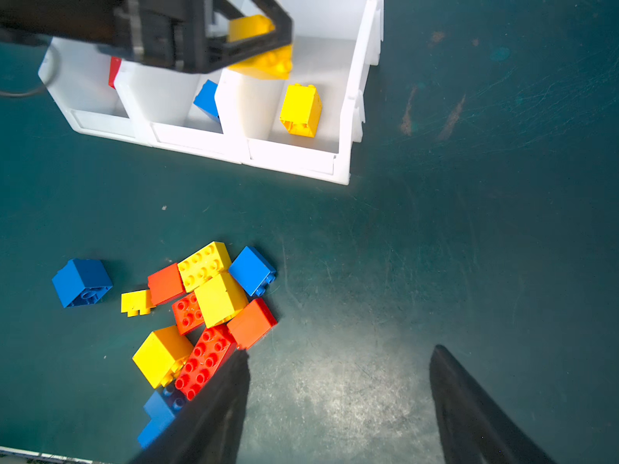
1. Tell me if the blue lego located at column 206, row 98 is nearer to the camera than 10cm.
No.
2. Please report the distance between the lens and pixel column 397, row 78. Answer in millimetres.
About 289mm.
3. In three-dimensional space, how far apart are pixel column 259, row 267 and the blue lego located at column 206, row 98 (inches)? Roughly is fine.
About 8in.
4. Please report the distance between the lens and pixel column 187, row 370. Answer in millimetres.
About 279mm.
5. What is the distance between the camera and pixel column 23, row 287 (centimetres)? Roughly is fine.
About 38cm.
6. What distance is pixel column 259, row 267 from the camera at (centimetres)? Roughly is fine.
About 28cm.
